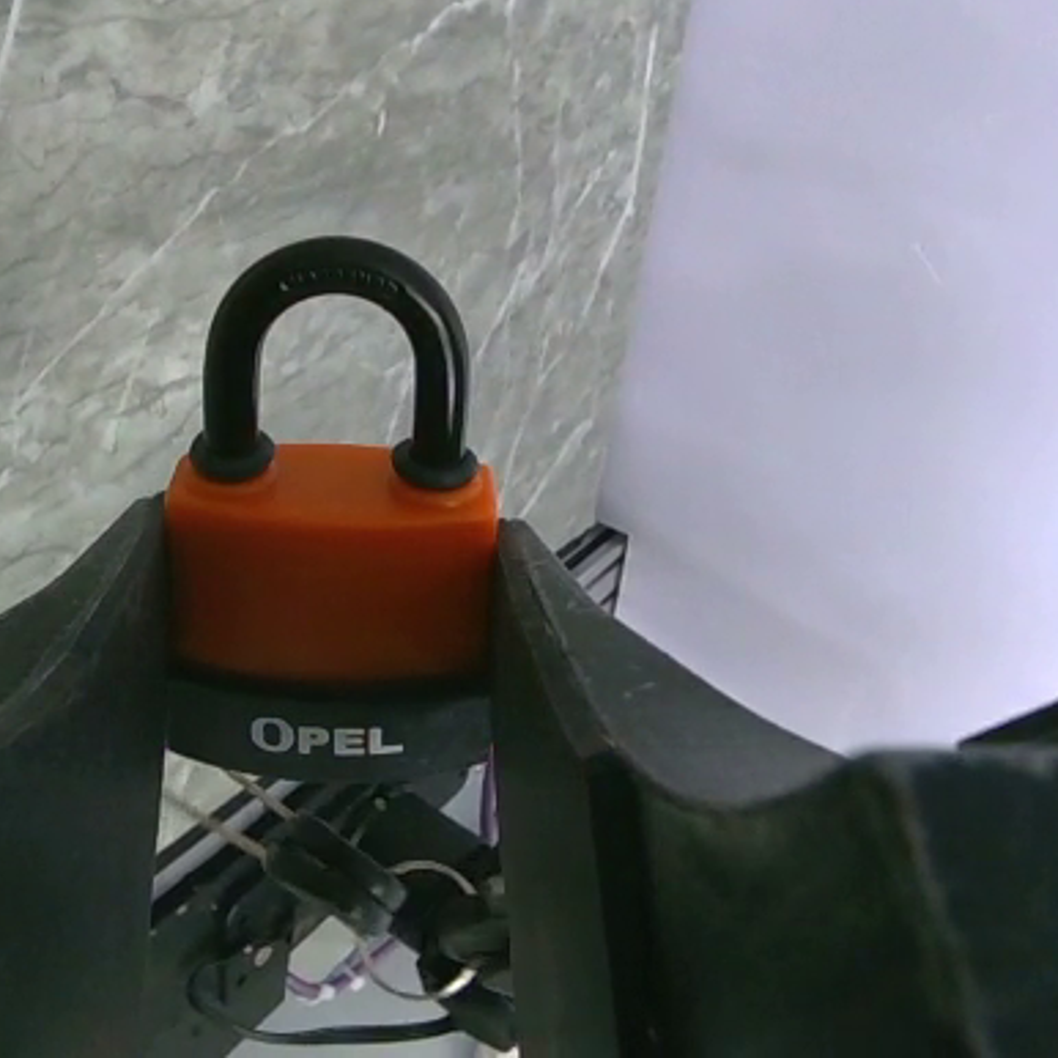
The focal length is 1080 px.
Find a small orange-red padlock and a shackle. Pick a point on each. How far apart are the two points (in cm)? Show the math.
Small orange-red padlock: at (330, 566), depth ≈ 12.8 cm
Shackle: at (330, 264), depth ≈ 12.4 cm
Offset in the image plane ≈ 3.5 cm
Depth offset = 12.8 - 12.4 = 0.4 cm
Distance = sqrt(offset in the image plane^2 + depth offset^2) = sqrt(3.5^2 + 0.4^2) = 3.5 cm
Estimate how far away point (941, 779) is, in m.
0.036
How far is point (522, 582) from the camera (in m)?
0.116
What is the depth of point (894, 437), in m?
0.610
